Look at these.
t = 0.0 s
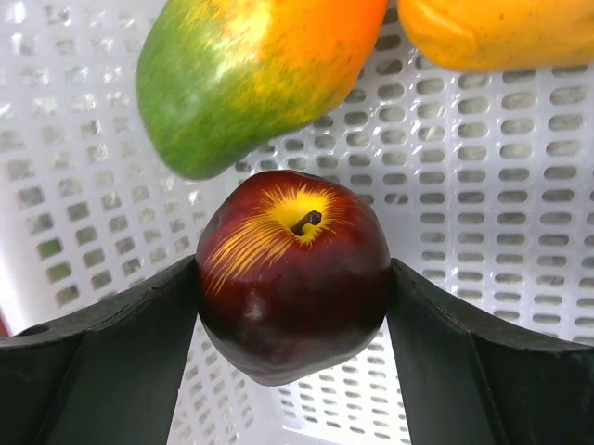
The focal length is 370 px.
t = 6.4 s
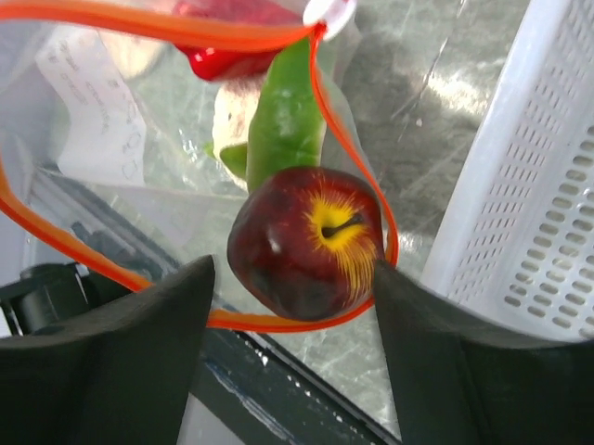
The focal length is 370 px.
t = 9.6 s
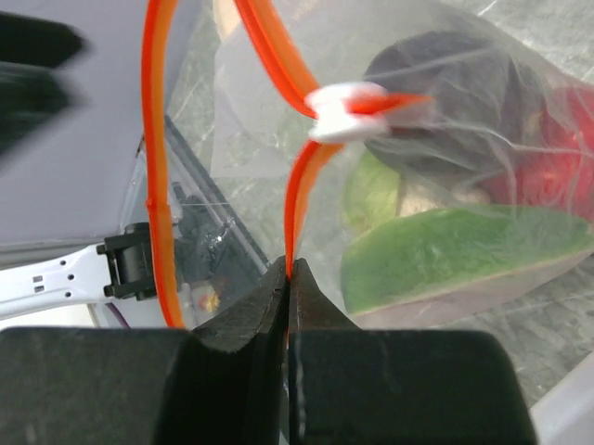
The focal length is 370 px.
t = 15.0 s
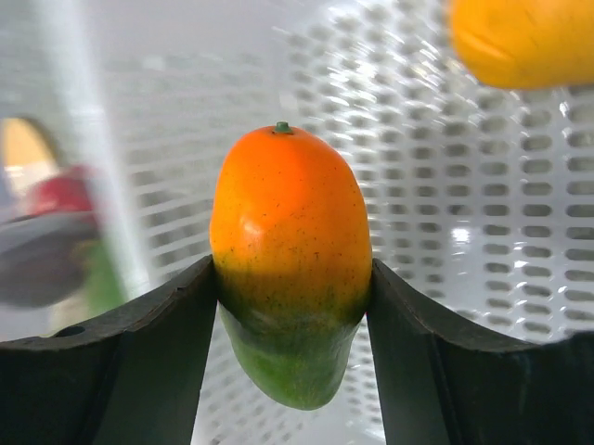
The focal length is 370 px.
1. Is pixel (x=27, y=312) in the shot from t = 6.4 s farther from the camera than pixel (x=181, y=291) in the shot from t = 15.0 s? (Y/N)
Y
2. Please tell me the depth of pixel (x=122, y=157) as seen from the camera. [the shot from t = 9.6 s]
665 millimeters
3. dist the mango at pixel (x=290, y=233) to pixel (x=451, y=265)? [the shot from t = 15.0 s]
114 millimeters
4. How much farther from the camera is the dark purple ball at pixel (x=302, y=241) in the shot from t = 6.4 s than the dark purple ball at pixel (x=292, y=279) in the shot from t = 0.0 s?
31 millimeters
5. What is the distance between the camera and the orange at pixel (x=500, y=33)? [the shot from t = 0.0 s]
93 millimeters
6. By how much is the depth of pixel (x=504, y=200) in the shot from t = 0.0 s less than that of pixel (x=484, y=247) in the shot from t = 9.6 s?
43 millimeters
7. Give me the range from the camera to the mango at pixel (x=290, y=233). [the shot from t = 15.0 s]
108 millimeters
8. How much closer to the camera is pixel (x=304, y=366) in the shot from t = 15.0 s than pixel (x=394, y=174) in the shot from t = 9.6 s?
82 millimeters
